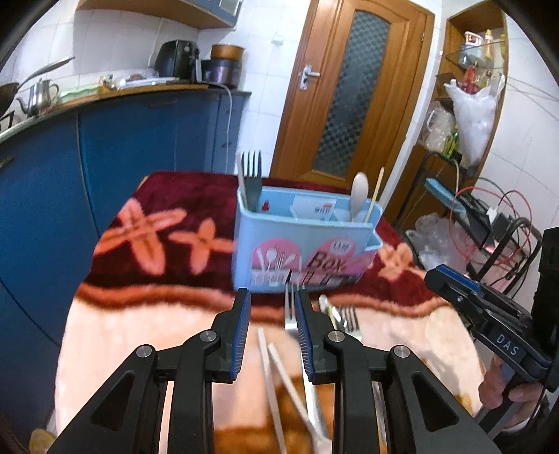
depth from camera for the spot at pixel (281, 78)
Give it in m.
1.165 meters
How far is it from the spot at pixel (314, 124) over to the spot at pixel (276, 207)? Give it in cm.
125.8 centimeters
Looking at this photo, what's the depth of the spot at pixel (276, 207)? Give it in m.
0.255 meters
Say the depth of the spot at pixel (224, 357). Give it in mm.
70 millimeters
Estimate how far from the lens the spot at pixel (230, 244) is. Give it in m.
0.306 meters
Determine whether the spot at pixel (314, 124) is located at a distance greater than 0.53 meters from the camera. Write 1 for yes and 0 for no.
1
